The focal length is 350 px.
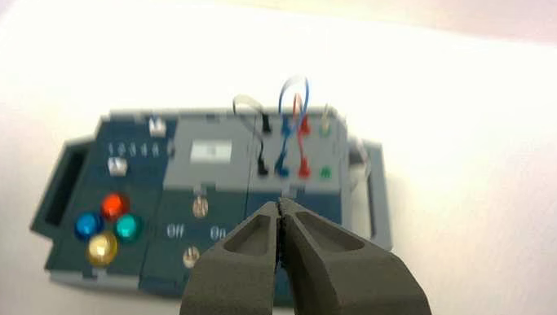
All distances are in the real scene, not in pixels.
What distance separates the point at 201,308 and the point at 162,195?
1.092 feet

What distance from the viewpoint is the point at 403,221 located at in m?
0.438

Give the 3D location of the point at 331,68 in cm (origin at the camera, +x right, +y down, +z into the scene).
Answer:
(8.7, -14.7, 57.6)

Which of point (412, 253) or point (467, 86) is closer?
point (412, 253)

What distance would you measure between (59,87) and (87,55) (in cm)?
8.4

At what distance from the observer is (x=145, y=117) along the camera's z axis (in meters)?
0.438

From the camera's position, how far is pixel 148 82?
59.2cm

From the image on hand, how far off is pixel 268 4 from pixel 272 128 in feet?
1.102

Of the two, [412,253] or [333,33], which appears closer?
[412,253]

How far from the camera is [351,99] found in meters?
0.540

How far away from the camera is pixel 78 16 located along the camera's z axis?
0.710 m

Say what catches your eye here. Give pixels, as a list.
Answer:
- red wire (301, 122)
- black wire (260, 148)
- blue wire (307, 89)

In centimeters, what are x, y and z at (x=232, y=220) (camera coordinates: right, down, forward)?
(-4.9, 6.6, 36.3)

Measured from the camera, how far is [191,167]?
15.68 inches

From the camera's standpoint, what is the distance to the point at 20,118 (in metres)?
0.574

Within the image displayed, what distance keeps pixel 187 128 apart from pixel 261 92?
0.173m

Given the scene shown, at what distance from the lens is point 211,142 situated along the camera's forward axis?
415 millimetres

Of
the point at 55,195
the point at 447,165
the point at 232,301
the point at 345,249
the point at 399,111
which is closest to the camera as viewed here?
the point at 232,301
